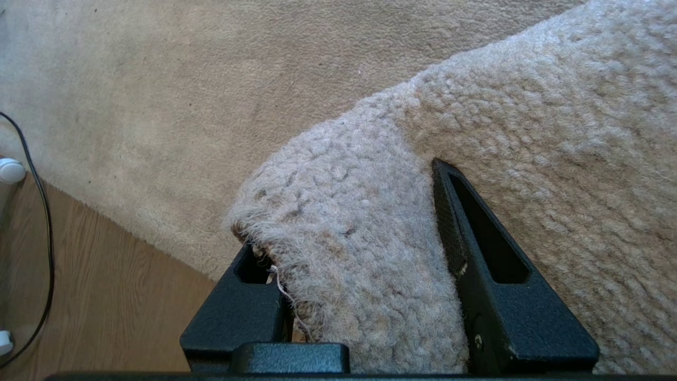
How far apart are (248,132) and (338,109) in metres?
0.137

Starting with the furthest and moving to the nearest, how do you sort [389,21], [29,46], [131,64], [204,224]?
1. [29,46]
2. [131,64]
3. [204,224]
4. [389,21]

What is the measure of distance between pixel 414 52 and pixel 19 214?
0.992m

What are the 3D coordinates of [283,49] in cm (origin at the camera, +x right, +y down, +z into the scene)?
(-7.2, -18.9, 44.1)

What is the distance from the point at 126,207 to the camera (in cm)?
59.7

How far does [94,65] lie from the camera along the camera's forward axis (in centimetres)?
69.6

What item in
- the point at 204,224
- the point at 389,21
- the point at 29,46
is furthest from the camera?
the point at 29,46

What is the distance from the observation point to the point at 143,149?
0.585 meters

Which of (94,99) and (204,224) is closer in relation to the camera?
(204,224)

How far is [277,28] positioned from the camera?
0.449 metres

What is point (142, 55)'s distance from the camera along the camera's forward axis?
61.0cm

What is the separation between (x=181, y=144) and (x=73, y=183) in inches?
14.00

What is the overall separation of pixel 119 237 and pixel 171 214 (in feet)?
0.504

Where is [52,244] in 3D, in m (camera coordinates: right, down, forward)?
(-0.617, 0.105, 0.728)

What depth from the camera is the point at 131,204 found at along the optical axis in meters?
0.588

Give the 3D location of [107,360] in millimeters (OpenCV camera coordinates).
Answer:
(-396, 282, 578)

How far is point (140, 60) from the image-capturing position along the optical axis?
0.613 m

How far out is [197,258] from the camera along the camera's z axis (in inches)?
19.31

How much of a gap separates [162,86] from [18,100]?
2.060 ft

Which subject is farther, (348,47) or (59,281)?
(59,281)

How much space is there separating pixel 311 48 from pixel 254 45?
0.334 feet

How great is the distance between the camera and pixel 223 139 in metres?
0.483

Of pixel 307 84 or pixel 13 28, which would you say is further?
pixel 13 28
